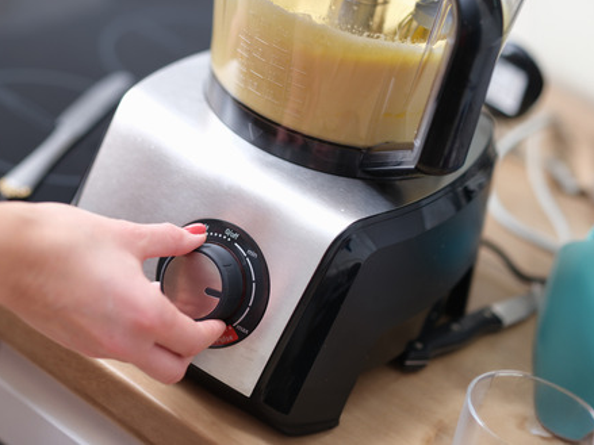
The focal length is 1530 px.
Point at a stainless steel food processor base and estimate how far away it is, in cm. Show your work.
Pixel: (234, 190)
Opposite edges: (108, 129), (328, 246)
Span in the image = sqrt((328 - 108)**2 + (246 - 129)**2) = 249 px
True span ~ 19.1 cm
Distance = focal length * true span / span in the image = 1530 * 19.1 / 249 = 117.4 cm
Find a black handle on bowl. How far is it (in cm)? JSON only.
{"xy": [464, 69], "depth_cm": 107.9}
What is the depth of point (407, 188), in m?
1.19
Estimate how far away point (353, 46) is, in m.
1.14
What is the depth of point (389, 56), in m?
1.15
